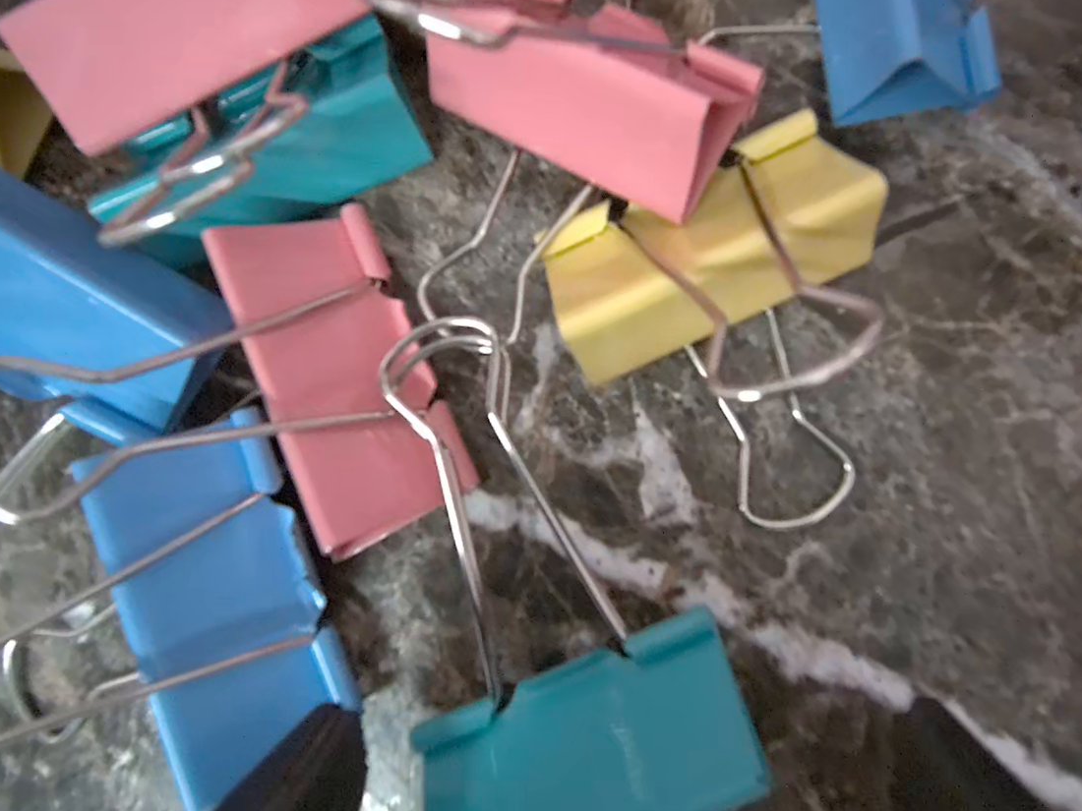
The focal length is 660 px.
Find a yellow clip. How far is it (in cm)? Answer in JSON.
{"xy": [627, 317], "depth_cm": 10.0}
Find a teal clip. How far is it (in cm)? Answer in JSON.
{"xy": [580, 767], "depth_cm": 9.7}
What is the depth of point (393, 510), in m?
0.106
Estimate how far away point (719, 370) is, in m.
0.114
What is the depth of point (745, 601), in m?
0.110
